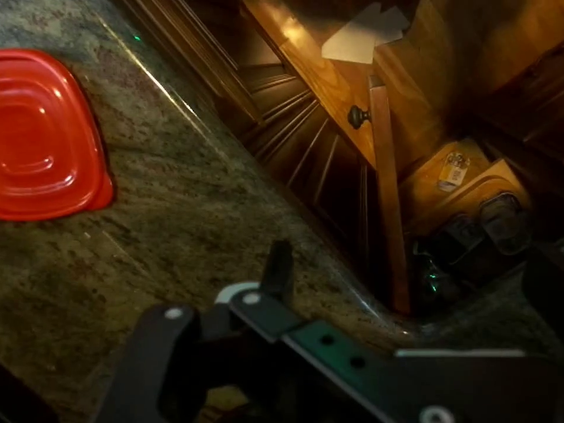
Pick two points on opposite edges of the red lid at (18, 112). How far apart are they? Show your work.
Physical size ≈ 15.6 cm
Opposite edges: (5, 49), (40, 220)
Size in pixels = sqrt((40 - 5)^2 + (220 - 49)^2) = 175 px
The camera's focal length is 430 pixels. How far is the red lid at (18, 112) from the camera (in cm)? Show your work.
Distance = focal length * physical size / size in pixels = 430 * 15.6 / 175 = 38.3 cm
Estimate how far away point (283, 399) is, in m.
0.098
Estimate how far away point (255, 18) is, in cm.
120.5
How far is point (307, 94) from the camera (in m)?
1.214
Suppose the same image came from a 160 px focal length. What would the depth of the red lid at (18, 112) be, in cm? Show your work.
Distance = focal length * physical size / size in pixels = 160 * 15.6 / 175 = 14.3 cm
